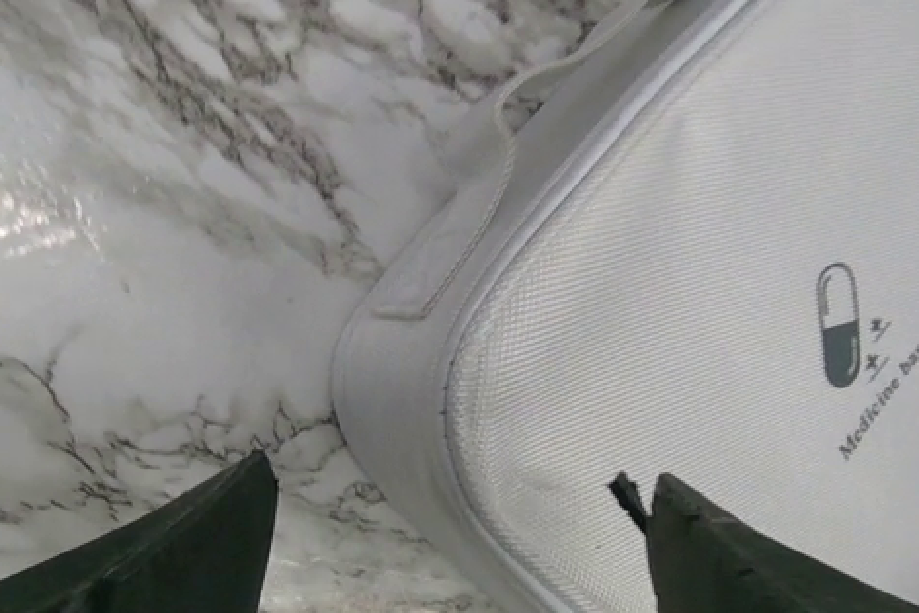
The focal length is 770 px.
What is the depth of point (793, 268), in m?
0.226
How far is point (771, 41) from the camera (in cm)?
21.1
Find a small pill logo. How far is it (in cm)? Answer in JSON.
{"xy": [836, 287], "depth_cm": 23.7}
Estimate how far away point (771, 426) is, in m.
0.229
